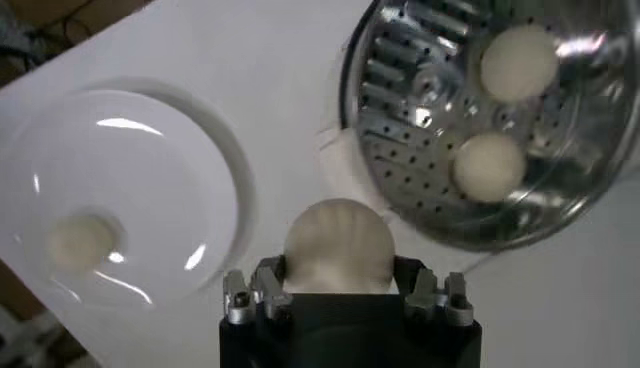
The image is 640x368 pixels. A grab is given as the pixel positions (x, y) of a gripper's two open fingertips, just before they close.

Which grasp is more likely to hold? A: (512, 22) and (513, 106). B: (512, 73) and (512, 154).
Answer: A

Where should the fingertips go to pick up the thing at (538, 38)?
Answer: [[510, 21], [516, 107]]

